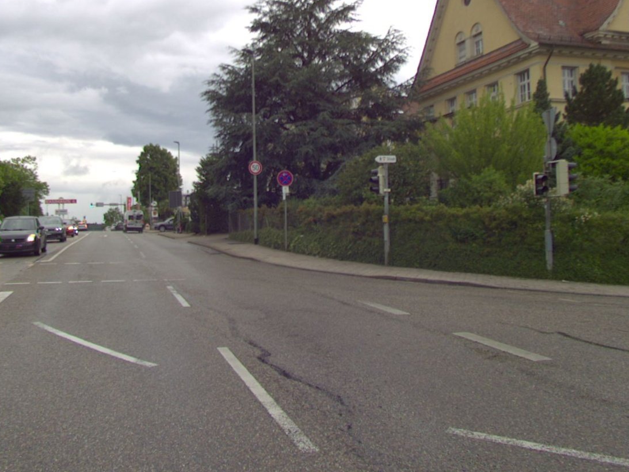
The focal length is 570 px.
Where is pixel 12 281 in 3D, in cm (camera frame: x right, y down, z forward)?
(-672, 100, 1223)

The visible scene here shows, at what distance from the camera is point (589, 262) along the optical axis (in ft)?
50.8

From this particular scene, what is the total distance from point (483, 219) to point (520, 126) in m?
4.76

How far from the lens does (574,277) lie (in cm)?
1542

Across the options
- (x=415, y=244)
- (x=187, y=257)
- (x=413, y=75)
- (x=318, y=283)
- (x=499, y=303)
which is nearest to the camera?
(x=499, y=303)

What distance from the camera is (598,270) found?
1534cm

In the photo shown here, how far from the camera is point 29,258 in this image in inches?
755

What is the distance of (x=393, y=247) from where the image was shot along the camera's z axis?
17372 millimetres

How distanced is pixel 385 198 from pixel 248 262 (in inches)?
192

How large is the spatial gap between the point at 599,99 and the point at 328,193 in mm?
12284

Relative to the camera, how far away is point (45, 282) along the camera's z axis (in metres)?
12.1

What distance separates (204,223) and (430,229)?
26.8 metres

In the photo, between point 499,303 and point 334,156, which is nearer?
point 499,303

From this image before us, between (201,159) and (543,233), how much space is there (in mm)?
30872

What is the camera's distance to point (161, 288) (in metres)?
11.2

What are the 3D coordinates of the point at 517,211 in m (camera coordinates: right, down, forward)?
(5.38, -0.66, 16.07)

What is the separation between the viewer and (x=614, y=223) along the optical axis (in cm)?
1567

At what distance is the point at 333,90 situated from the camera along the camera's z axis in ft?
99.1

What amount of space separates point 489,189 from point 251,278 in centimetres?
876

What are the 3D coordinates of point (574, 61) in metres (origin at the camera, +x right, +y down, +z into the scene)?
(12.79, -8.45, 29.49)

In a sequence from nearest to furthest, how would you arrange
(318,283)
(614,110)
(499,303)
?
1. (499,303)
2. (318,283)
3. (614,110)

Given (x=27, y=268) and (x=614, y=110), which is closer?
(x=27, y=268)

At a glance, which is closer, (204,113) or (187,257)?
(187,257)
